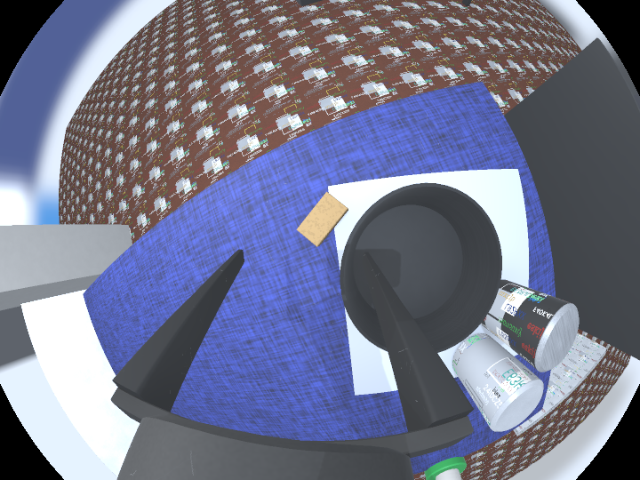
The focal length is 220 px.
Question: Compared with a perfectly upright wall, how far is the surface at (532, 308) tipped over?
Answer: 0 degrees

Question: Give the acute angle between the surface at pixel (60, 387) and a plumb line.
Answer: 0 degrees

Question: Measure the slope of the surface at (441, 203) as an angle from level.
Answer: 82 degrees

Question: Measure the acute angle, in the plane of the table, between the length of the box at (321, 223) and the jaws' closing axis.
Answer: 52 degrees

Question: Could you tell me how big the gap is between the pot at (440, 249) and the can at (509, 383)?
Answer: 5.5 cm

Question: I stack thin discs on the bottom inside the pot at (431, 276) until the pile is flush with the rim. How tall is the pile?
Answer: 6.4 cm

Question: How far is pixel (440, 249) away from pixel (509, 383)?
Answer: 16.2 cm

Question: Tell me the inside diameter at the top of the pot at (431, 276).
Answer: 14.4 cm

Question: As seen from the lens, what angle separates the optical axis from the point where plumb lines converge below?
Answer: 9 degrees

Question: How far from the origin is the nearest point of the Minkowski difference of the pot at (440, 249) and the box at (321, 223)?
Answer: 2.0 cm

